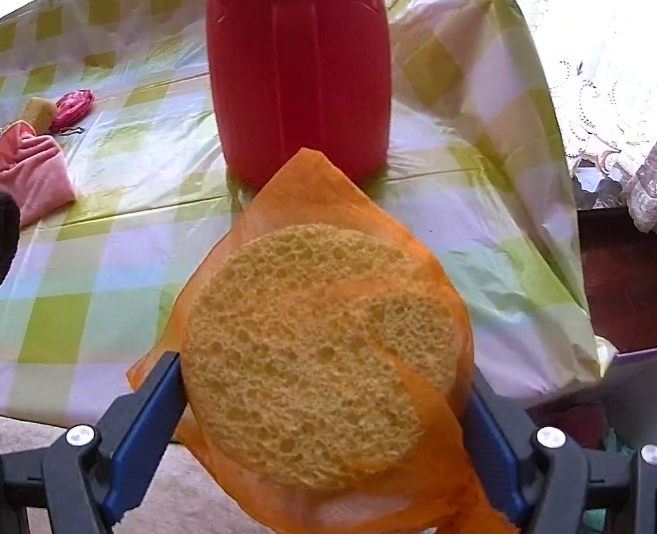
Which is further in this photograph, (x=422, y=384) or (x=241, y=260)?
(x=241, y=260)

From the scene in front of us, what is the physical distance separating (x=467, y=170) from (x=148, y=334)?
0.851ft

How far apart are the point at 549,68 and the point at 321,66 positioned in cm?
82.7

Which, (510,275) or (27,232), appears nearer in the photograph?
(510,275)

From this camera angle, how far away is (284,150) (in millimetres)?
199

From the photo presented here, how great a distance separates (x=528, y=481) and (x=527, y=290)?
0.179 metres

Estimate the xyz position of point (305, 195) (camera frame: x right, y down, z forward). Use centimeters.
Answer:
(-0.7, -2.3, 12.2)

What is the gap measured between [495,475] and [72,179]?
1.311ft

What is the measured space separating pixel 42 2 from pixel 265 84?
59.9cm

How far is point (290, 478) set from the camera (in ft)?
0.271

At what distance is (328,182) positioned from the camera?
0.122 m

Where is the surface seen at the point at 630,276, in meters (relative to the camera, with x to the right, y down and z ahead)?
(0.931, 0.039, 0.941)

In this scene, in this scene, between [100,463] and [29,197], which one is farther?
[29,197]

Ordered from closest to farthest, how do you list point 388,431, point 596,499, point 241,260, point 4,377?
point 596,499 → point 388,431 → point 241,260 → point 4,377

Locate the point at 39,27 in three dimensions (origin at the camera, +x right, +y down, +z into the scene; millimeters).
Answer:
(-486, -401, 428)

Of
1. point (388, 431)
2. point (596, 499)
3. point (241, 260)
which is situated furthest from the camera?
point (241, 260)

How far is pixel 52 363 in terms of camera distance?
0.659 ft

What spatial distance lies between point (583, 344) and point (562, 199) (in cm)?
11.0

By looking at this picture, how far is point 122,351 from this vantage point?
8.20 inches

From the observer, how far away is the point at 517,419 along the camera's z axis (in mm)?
79

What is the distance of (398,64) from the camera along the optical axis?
1.150 feet

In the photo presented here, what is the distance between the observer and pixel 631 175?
3.026 ft

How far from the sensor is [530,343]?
7.93 inches
